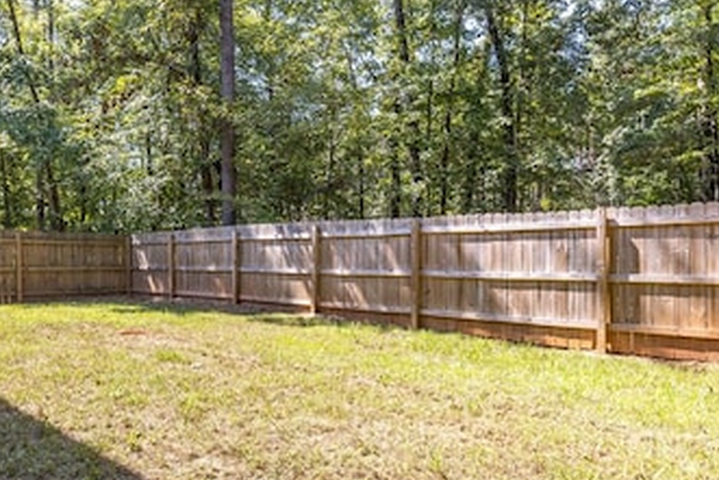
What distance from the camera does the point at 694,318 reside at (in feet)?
20.5

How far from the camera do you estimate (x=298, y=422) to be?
387 centimetres

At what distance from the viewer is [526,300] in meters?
7.40

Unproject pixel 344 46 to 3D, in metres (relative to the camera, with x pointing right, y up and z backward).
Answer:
(-0.55, 5.72, -17.68)

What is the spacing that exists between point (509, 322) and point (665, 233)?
2.00m

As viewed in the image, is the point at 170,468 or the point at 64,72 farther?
the point at 64,72

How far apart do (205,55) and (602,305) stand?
1241 centimetres

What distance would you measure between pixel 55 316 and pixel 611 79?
12623 millimetres

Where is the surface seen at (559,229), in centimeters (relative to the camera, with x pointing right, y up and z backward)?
(224, 12, -713)

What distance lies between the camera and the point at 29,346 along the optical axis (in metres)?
6.27

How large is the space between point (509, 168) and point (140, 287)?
926 cm

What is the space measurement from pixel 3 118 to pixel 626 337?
44.7 feet

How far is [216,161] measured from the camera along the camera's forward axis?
14076 millimetres

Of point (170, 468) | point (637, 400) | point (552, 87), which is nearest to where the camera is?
point (170, 468)

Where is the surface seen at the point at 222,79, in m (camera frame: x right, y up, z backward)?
(-3.12, 3.61, -13.05)

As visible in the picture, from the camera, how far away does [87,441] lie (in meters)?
3.35

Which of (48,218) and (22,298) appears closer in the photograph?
(22,298)

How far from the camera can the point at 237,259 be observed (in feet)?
36.5

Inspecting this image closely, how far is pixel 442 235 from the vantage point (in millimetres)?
8244

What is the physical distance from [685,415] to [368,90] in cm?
1238

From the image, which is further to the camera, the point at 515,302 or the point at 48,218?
the point at 48,218

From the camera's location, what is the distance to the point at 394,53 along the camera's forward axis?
1583cm

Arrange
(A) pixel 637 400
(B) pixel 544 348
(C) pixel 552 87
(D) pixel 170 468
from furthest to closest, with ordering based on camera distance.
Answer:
(C) pixel 552 87 > (B) pixel 544 348 > (A) pixel 637 400 > (D) pixel 170 468
